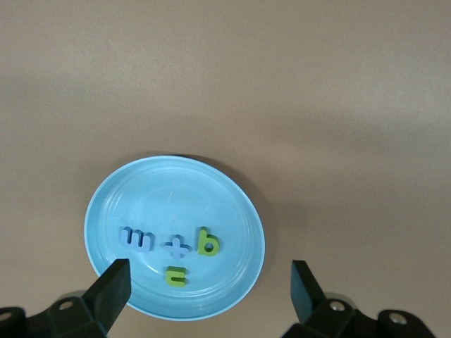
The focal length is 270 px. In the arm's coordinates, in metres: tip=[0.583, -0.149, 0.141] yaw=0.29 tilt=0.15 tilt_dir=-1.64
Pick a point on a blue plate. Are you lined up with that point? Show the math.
Blue plate: pixel (232, 204)
Spot straight below the gripper: (224, 199)
Gap right in the picture ≈ 0.009 m
Gap up in the picture ≈ -0.006 m
Picture right, in the arm's axes = (cos(yaw), sin(yaw)) = (cos(0.29), sin(0.29)) = (0.958, 0.286)
Picture up, in the arm's axes = (-sin(yaw), cos(yaw)) = (-0.286, 0.958)
Move = gap right × picture right + gap up × picture up = 0.009 × (0.958, 0.286) + (-0.006) × (-0.286, 0.958) = (0.010, -0.003) m
New position = tip + move = (0.583, -0.149) + (0.010, -0.003) = (0.593, -0.152) m
Distance to move = √(0.010² + (-0.003)²) = 0.010 m
Lined up (within 0.02 m)? 0.010 < 0.02, so yes
